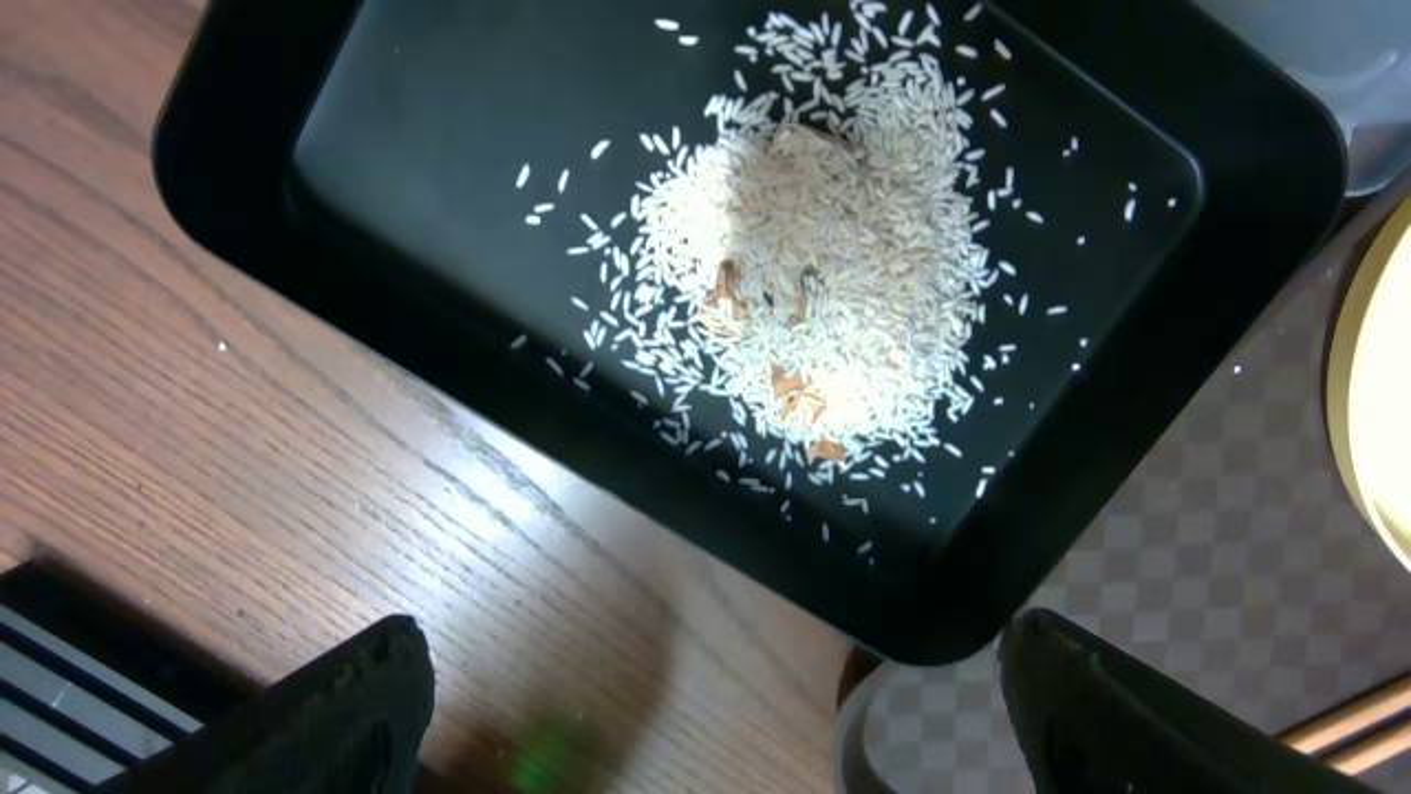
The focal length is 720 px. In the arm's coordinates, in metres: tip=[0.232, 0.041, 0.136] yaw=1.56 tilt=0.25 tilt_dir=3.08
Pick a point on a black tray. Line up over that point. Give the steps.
Black tray: at (349, 131)
Where the gripper would land: (702, 409)
Gap right in the image ≈ -0.110 m
Gap up in the image ≈ 0.087 m
Image right, in the arm's axes = (cos(yaw), sin(yaw)) = (cos(1.56), sin(1.56)) = (0.011, 1.000)
Image up, in the arm's axes = (-sin(yaw), cos(yaw)) = (-1.000, 0.011)
Move = gap right * image right + gap up * image up = -0.110 * (0.011, 1.000) + 0.087 * (-1.000, 0.011) = (-0.088, -0.109) m
Goal = tip + move = (0.232, 0.041) + (-0.088, -0.109) = (0.144, -0.068) m
Length of the move = sqrt((-0.088)^2 + (-0.109)^2) = 0.140 m
Lined up already (within 0.02 m)? 0.140 >= 0.02, so no
